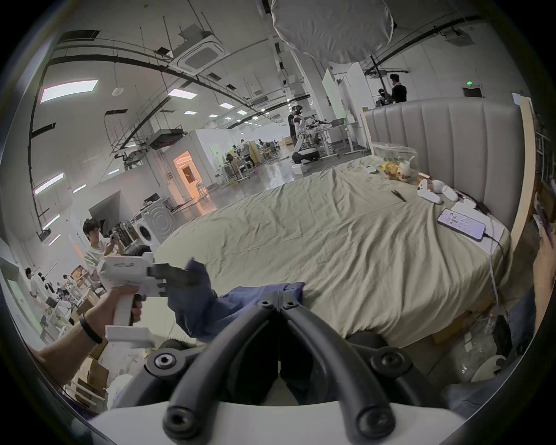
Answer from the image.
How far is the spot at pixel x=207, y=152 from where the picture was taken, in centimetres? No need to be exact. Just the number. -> 640
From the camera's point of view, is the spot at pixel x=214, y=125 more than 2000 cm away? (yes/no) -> no
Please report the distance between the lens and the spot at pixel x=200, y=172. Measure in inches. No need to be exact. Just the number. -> 262
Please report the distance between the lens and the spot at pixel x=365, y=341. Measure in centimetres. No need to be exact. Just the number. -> 21
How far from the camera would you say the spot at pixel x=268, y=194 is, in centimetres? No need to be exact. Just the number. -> 117
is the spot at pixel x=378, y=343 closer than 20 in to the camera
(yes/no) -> yes
